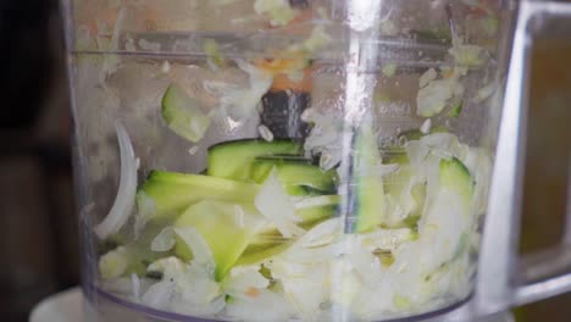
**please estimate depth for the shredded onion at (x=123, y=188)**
40.7 cm.

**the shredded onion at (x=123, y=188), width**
0.6 cm.

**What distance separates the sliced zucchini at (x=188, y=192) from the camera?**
39.0 cm.

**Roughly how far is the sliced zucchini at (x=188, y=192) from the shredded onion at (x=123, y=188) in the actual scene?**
2.9 cm.

